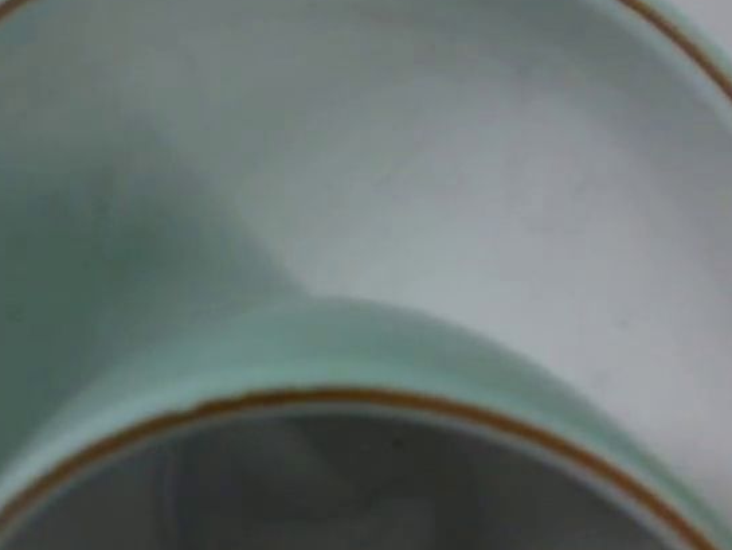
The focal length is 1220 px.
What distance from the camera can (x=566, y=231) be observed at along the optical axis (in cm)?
18.4

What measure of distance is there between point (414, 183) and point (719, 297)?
48 millimetres

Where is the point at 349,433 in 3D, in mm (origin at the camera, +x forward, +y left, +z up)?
(167, 2, -22)

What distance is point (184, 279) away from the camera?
0.172m

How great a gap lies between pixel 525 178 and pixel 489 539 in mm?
53

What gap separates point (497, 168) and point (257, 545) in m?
0.064

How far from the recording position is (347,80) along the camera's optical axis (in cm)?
17.4

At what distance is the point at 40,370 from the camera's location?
16.8 centimetres

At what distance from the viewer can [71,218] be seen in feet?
0.551

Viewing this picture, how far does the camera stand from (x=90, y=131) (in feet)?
0.549

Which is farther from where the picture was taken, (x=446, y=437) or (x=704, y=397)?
(x=704, y=397)

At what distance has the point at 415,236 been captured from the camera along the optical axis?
7.06 inches

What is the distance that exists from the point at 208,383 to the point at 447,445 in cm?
3.4

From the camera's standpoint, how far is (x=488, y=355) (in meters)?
0.176

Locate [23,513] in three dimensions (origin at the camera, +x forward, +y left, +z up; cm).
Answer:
(15.5, 4.5, -3.1)

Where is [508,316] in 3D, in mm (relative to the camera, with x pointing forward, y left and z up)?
(183, -21, -6)

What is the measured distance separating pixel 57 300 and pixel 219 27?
0.044 meters

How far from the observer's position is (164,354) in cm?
17.0

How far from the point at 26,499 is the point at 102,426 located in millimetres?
14
